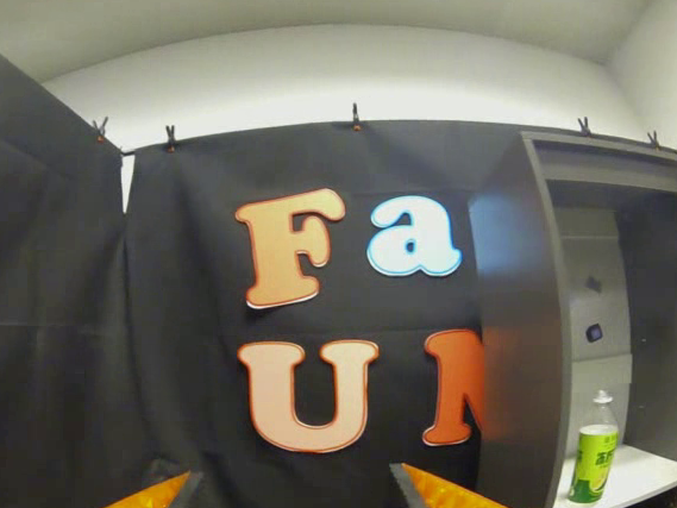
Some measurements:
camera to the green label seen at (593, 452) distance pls Approx. 38.7 cm.
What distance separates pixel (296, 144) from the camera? Approx. 104.1 cm.
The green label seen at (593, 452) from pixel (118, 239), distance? Approx. 113.7 cm.
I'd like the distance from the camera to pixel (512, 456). Approx. 49.7 cm.
